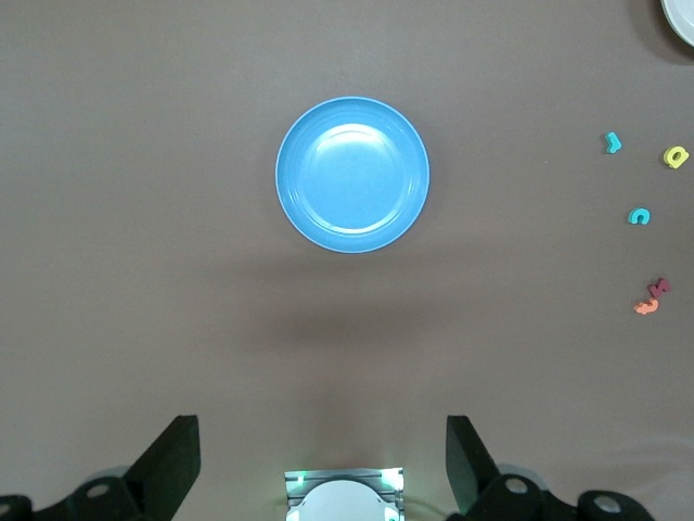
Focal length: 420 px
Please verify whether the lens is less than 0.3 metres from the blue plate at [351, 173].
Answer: no
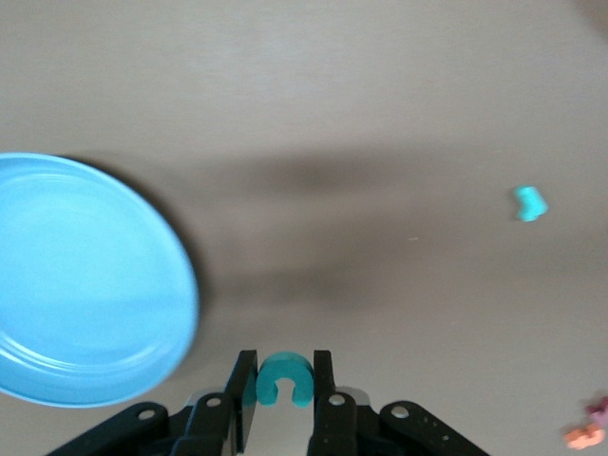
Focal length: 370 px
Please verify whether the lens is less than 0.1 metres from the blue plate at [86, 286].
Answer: no
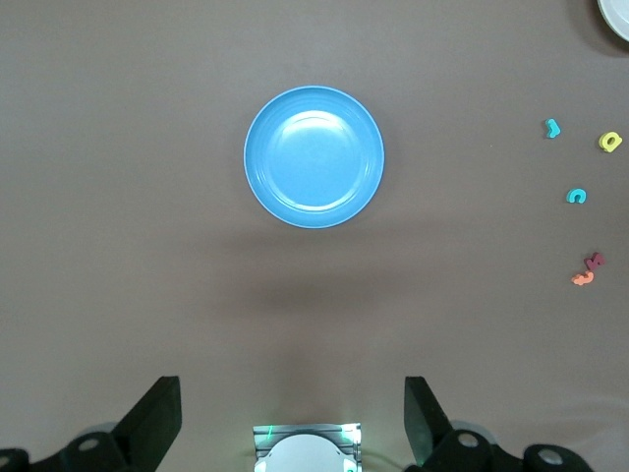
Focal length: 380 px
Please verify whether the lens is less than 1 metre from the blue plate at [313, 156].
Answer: yes
